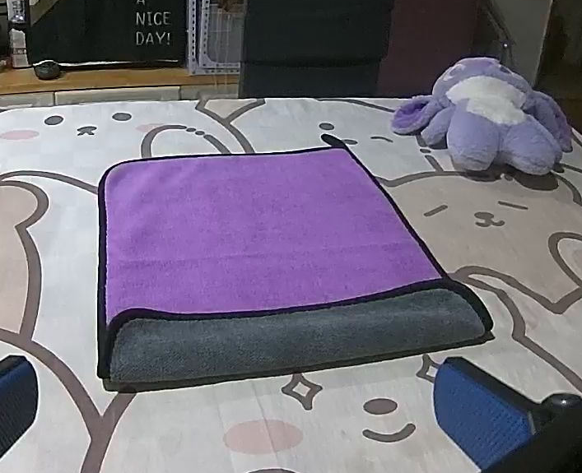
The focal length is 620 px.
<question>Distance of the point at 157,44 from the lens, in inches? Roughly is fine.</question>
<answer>Measured from the camera, the point at 157,44 is 88 in away.</answer>
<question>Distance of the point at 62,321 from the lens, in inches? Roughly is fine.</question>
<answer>Measured from the camera, the point at 62,321 is 17 in away.</answer>
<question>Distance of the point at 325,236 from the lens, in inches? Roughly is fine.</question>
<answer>Measured from the camera, the point at 325,236 is 22 in away.</answer>
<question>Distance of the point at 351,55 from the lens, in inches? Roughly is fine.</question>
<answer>Measured from the camera, the point at 351,55 is 59 in away.</answer>
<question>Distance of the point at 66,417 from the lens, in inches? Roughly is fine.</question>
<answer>Measured from the camera, the point at 66,417 is 15 in away.</answer>
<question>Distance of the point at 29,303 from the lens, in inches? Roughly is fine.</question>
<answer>Measured from the camera, the point at 29,303 is 18 in away.</answer>
